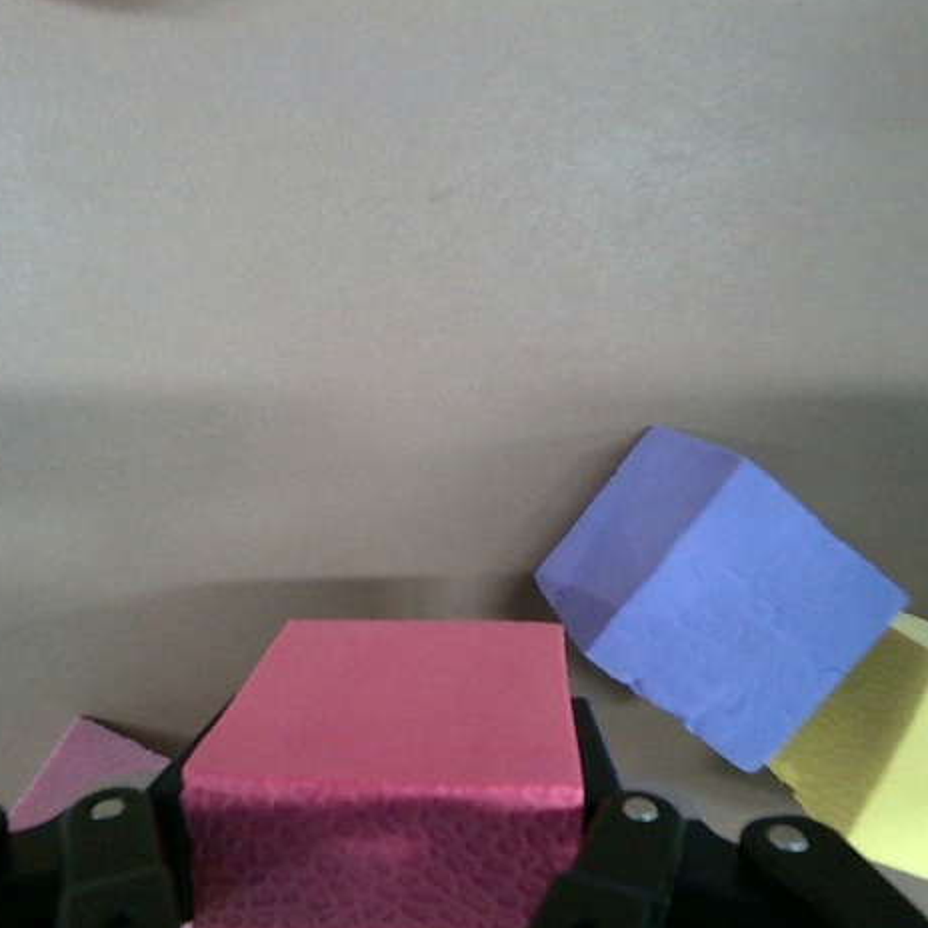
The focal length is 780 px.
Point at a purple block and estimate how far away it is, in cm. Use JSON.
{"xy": [697, 583], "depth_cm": 18.2}
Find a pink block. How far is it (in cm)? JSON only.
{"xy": [385, 785], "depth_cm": 11.1}
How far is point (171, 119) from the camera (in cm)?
20.4
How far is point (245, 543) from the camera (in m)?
0.229
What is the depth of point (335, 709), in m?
0.131
